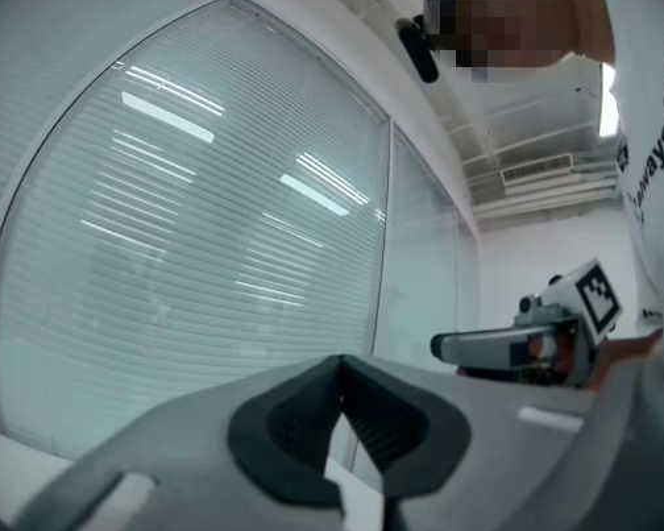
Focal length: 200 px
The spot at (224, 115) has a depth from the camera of 55.7 cm.
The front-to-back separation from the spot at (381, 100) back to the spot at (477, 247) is 160.7 cm.
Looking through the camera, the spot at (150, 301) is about 41.7 cm away.
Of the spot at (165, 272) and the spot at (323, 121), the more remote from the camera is the spot at (323, 121).
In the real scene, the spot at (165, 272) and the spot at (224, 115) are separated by 57.9 cm, point to point.
